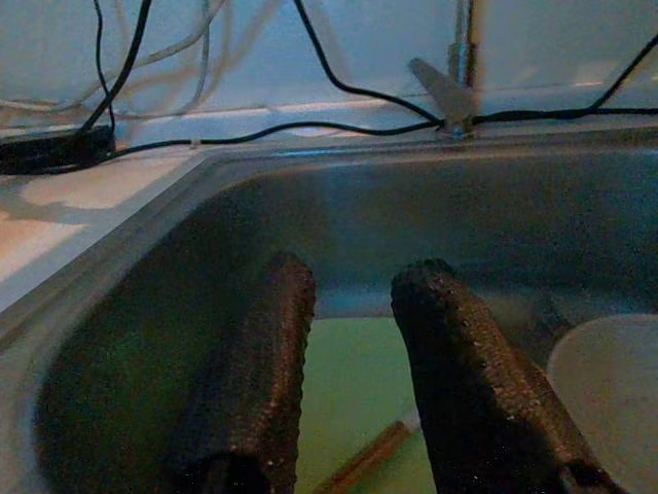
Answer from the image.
In this image, the depth of the surface at [441, 21] is roughly 0.422 m.
The surface at [228, 179] is more remote from the camera than the surface at [61, 236] by 0.095 m.
Relative to the camera, the surface at [21, 411] sits at a depth of 0.145 m.
The thin brown stick @ [364, 459] has a depth from the camera of 0.290 m.
The distance from the surface at [21, 411] to the thin brown stick @ [364, 459] is 0.220 m.
When the surface at [271, 286] and the surface at [65, 74] are compared by camera distance, the farther is the surface at [65, 74].
The range from the camera to the surface at [117, 30] is 0.444 m.
